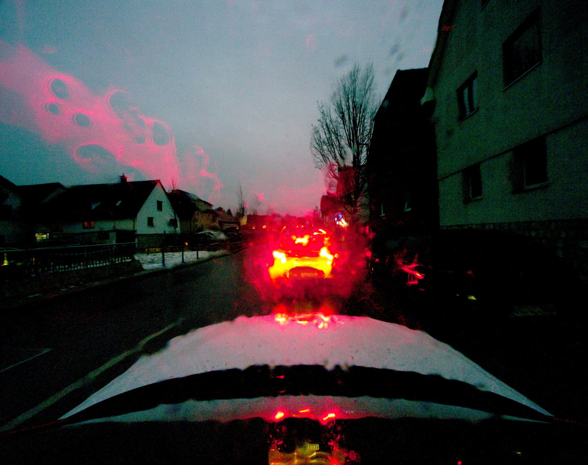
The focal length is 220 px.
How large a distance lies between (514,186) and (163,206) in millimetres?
36862

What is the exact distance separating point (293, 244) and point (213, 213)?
2117 inches

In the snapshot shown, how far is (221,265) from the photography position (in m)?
10.5

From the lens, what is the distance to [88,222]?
92.1ft

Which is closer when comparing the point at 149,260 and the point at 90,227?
the point at 149,260

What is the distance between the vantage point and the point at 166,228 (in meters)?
32.7

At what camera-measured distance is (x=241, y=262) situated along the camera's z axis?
36.7 feet

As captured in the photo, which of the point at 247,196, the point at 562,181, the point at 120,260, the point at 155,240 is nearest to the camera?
the point at 562,181

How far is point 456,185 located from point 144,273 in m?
11.9

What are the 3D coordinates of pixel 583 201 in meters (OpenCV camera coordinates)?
(5.65, -0.59, 4.36)

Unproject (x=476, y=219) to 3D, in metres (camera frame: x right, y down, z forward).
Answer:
(5.90, -0.37, 7.29)

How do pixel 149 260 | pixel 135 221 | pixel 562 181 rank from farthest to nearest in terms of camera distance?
1. pixel 135 221
2. pixel 149 260
3. pixel 562 181

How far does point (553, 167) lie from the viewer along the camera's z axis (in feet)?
16.0

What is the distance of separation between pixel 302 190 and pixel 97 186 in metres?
39.7

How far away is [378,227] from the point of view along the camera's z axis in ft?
55.0

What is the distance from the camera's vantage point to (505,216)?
20.1ft

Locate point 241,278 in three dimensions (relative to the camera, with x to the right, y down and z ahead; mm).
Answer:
(-1895, 1553, 7384)

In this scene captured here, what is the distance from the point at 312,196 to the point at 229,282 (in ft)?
12.0

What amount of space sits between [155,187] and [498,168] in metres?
36.0

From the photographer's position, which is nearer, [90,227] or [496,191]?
[496,191]

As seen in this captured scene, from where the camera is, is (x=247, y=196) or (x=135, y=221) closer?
(x=247, y=196)

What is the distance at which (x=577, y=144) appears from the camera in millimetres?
4414

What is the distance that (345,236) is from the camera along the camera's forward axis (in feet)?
86.6
